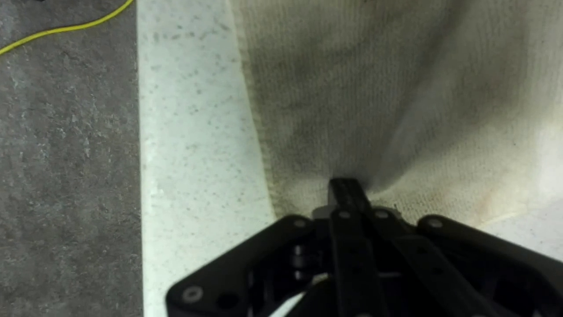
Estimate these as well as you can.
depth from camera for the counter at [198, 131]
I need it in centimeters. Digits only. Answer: 13.8
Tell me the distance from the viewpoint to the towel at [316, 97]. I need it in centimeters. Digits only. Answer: 14.1
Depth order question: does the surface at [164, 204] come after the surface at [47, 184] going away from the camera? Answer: No
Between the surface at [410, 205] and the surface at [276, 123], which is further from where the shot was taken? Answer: surface at [410, 205]
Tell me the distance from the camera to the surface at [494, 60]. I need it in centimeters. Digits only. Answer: 14.4
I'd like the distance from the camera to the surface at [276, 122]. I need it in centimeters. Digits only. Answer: 14.3
